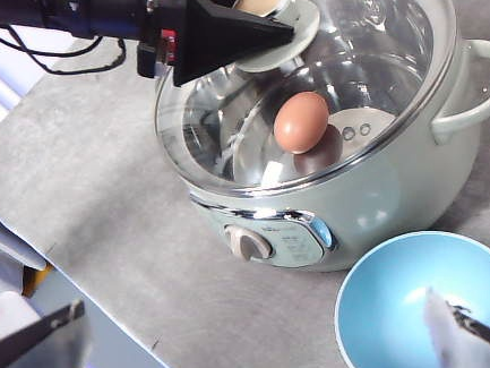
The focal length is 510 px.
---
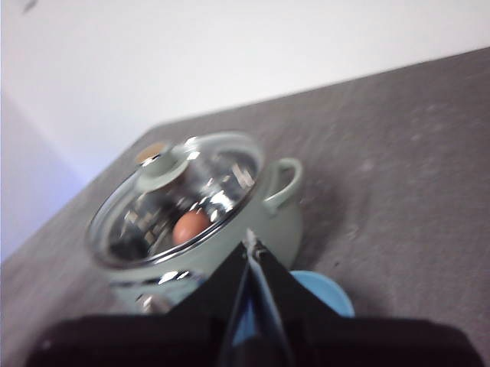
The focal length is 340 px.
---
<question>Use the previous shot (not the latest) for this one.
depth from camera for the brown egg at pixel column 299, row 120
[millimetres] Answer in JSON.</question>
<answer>{"result_mm": 430}</answer>
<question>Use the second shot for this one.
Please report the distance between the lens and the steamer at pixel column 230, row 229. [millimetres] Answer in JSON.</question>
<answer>{"result_mm": 332}</answer>
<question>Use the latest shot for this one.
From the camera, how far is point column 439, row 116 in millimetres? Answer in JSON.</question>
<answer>{"result_mm": 544}</answer>
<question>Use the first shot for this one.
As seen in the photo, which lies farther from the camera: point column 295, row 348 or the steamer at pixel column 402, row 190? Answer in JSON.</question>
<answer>{"result": "point column 295, row 348"}</answer>
